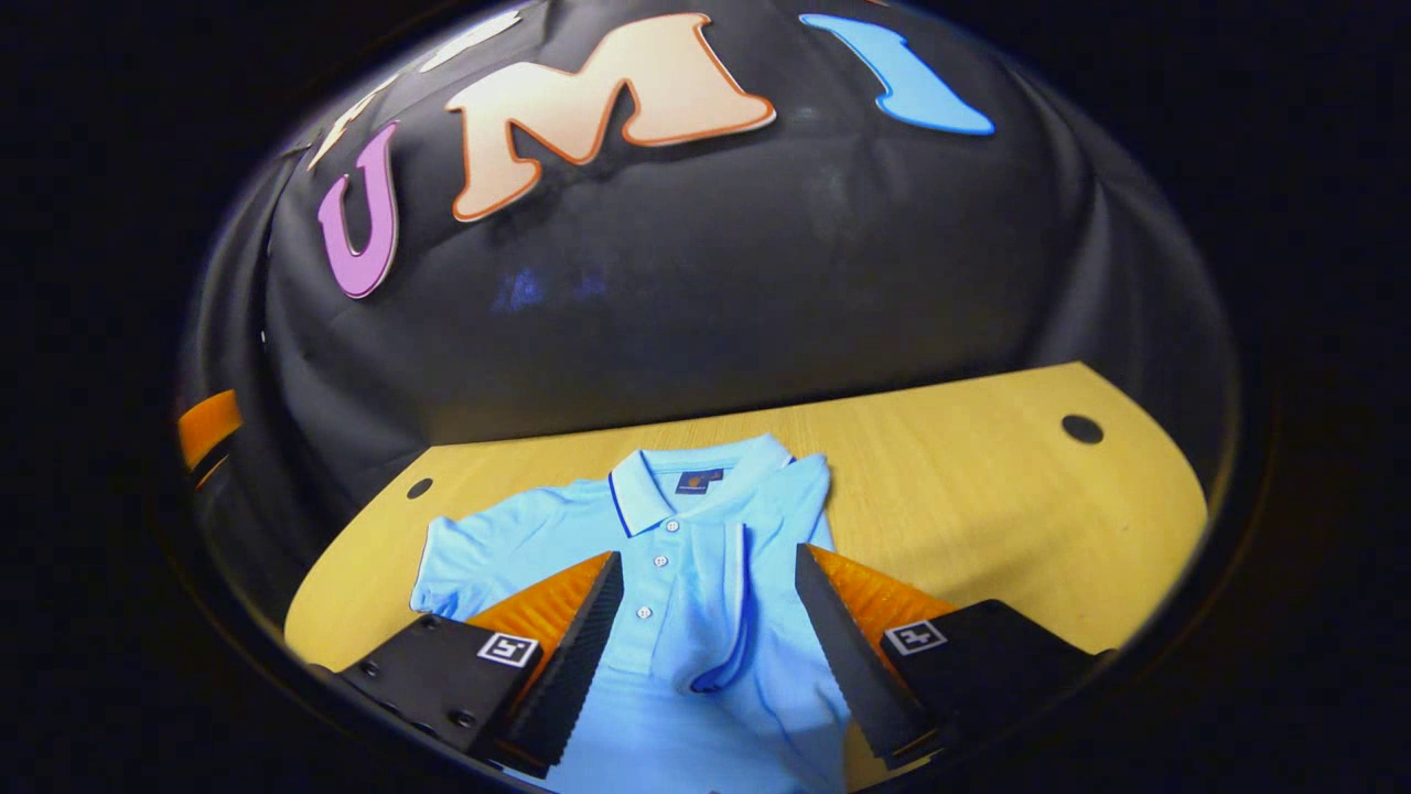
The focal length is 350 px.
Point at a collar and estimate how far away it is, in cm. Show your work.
Location: (756, 455)
Endpoints: (614, 501), (777, 442)
Size in pixels = √((777 − 614)² + (501 − 442)²) = 173 px
Actual size ≈ 15.6 cm
Depth = focal length × actual size ÷ size in pixels = 350 × 15.6 ÷ 173 = 31.6 cm
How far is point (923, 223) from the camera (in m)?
0.254
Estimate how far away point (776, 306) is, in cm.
31.9
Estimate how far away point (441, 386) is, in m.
0.393
